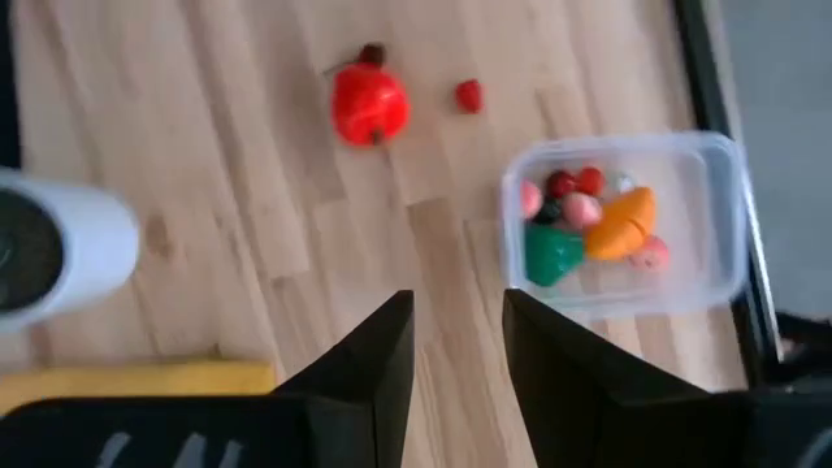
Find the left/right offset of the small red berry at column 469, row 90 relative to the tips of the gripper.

Estimate: 2.5 cm right.

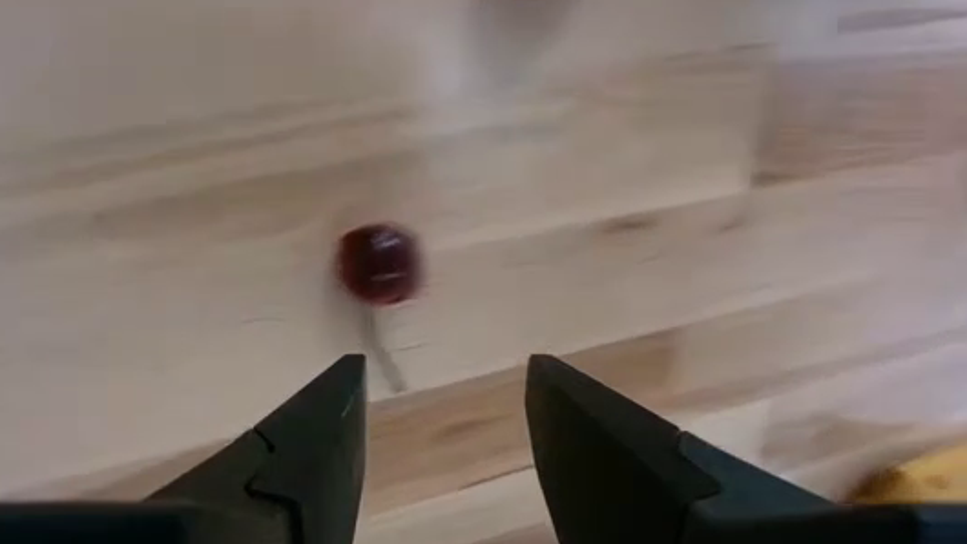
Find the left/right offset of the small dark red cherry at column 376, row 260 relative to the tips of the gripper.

Estimate: 1.7 cm left.

